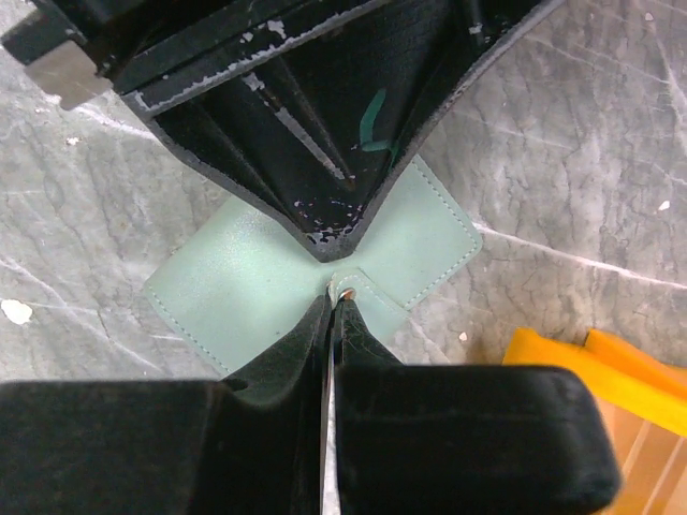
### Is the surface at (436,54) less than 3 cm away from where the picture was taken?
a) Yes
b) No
b)

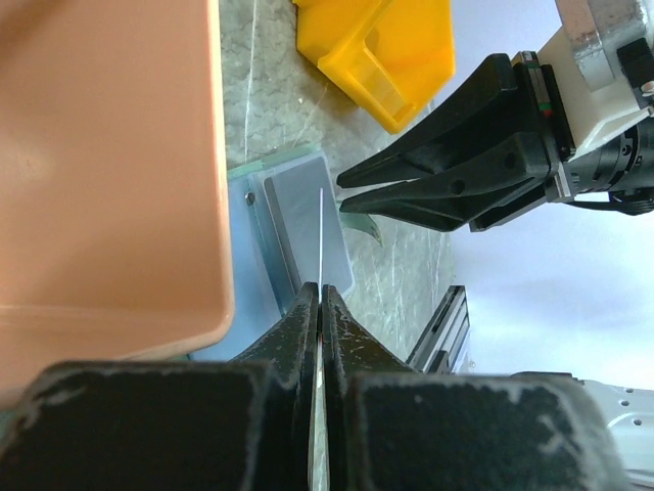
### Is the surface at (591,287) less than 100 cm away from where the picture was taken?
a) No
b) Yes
b)

